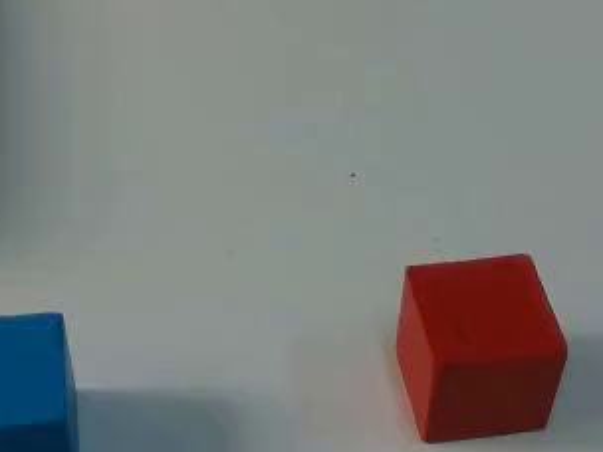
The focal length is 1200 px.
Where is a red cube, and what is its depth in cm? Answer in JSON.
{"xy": [481, 345], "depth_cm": 43.5}
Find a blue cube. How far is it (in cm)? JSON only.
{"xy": [2, 409], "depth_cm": 42.3}
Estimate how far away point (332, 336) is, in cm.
50.9
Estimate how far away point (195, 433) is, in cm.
47.7
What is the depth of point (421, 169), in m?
0.58
